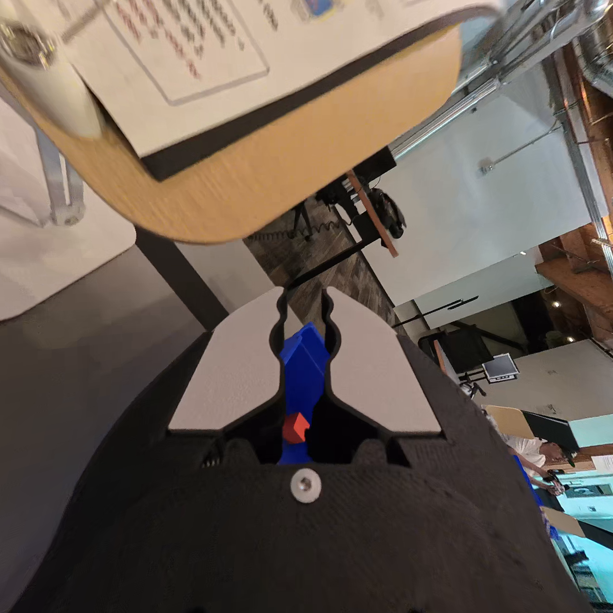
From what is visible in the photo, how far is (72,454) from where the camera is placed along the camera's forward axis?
17.5 centimetres

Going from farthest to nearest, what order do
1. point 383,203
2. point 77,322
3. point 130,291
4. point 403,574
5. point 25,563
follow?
point 383,203 → point 130,291 → point 77,322 → point 25,563 → point 403,574

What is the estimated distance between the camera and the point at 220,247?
15.42 inches

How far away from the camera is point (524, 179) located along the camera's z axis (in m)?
3.485

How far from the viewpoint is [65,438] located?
0.175 meters

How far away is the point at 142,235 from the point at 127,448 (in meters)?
0.295

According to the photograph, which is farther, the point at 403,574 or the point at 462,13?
the point at 462,13

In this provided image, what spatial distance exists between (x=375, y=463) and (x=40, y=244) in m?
0.286

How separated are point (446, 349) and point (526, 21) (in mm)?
3091

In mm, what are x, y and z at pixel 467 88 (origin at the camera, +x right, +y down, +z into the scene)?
(2016, -2728, 3225)

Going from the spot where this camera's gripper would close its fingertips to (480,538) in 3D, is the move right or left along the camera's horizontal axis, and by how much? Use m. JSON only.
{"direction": "right", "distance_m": 0.030}

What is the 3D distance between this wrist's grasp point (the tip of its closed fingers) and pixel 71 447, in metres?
0.193

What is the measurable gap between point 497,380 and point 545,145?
9.976 ft

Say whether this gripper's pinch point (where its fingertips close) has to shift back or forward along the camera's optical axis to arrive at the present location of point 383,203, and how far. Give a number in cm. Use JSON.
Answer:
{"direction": "forward", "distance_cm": 134.5}

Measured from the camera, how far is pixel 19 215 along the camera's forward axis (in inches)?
7.98

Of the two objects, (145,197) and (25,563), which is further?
(25,563)

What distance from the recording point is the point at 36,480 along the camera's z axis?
0.157 meters

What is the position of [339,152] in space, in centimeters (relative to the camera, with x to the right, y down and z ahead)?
(1.8, -8.3, 13.9)

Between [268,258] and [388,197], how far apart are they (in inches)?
36.32

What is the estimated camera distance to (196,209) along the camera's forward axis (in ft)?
0.374

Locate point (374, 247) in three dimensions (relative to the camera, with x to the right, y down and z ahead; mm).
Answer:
(1169, -1004, 4409)

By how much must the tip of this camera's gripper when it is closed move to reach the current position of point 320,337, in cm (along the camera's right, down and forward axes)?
(1.7, 4.6, 16.6)

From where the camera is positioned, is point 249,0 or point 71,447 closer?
point 249,0

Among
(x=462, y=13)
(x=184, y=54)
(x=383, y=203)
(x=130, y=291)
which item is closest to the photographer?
(x=184, y=54)

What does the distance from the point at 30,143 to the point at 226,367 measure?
0.318m

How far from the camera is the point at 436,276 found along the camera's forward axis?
171.38 inches

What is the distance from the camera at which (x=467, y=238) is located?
3.971m
